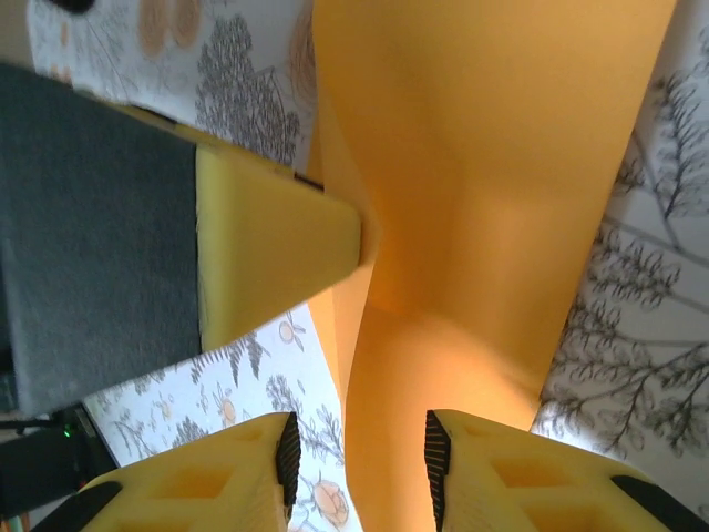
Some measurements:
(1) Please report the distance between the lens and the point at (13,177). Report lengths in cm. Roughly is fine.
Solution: 7 centimeters
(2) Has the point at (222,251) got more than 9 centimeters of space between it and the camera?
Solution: Nope
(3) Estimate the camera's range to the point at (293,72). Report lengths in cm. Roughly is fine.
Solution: 15 centimeters
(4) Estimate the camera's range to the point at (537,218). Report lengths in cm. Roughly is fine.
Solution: 10 centimeters
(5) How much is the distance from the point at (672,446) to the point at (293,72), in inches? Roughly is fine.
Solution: 6 inches
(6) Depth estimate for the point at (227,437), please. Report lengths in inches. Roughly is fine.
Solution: 3 inches
